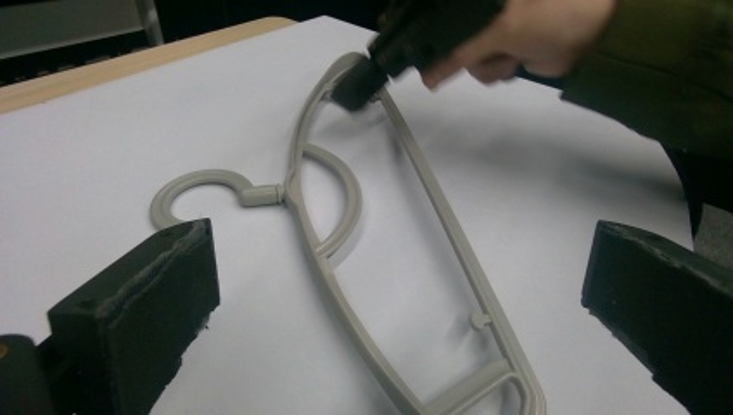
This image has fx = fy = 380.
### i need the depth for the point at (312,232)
~24.3 centimetres

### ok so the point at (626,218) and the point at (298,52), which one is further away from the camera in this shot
the point at (298,52)

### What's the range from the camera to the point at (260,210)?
~25.6 centimetres

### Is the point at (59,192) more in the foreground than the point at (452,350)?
no

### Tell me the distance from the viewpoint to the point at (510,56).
~26.6 centimetres

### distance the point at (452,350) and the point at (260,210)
~15.0 centimetres

